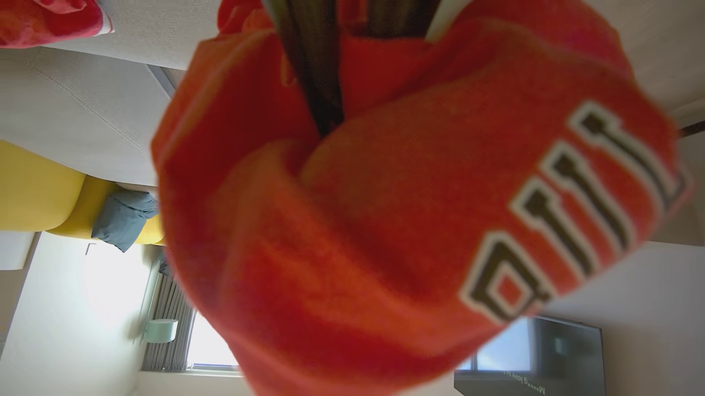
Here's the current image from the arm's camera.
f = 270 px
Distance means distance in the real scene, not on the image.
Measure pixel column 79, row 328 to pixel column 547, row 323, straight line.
Roughly 3.23 meters in a straight line.
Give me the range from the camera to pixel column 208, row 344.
I'd estimate 3.26 meters.
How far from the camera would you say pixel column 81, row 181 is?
Close to 1.35 meters.
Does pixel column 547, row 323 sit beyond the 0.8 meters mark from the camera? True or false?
True
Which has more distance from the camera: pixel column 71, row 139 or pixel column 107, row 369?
Farther: pixel column 107, row 369
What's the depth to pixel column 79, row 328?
Around 1.96 meters.
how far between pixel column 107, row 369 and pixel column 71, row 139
Somewhere around 2.70 meters.
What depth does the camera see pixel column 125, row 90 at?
Roughly 0.77 meters from the viewpoint.
